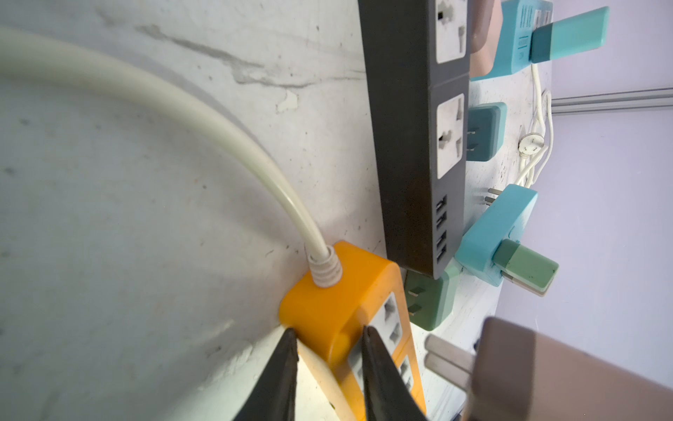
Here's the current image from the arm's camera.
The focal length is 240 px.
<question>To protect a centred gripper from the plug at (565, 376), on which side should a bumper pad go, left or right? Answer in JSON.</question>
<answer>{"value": "right"}</answer>
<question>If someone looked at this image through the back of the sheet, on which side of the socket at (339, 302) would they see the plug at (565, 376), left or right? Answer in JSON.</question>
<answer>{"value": "left"}</answer>
